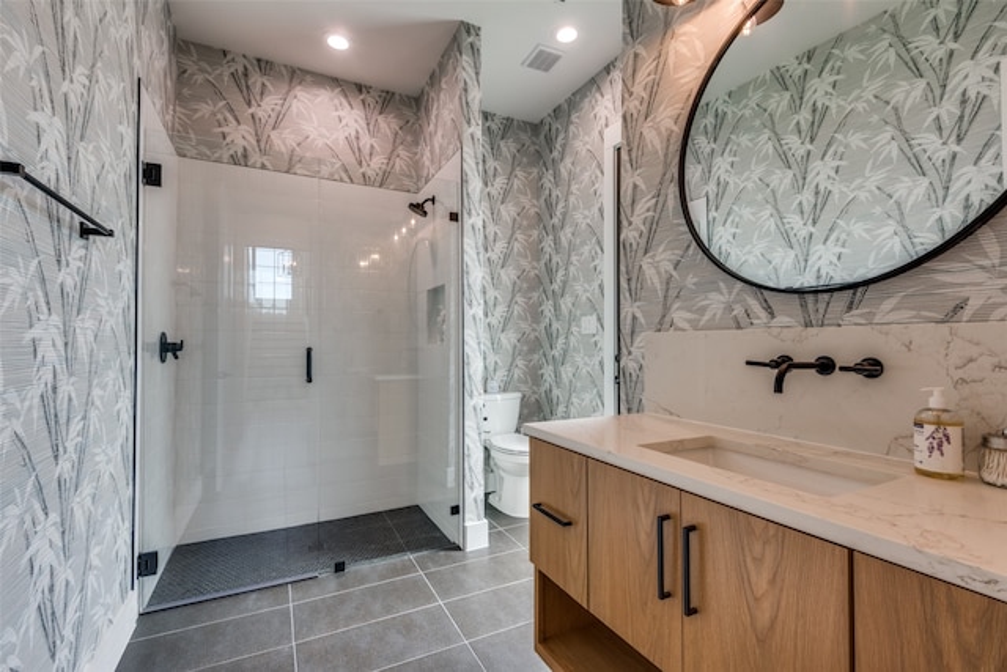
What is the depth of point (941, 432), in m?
0.788
